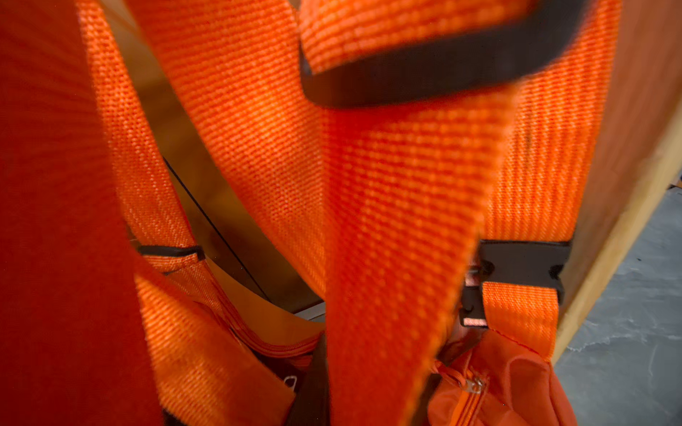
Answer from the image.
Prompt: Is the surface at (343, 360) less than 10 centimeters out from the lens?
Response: Yes

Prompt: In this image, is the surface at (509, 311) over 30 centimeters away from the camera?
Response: No

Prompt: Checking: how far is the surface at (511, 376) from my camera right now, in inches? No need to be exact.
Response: 7 inches

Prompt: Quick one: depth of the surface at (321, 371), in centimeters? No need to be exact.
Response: 7 centimeters

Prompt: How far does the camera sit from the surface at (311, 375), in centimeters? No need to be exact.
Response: 7 centimeters

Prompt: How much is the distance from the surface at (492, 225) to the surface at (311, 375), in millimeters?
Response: 117 millimeters

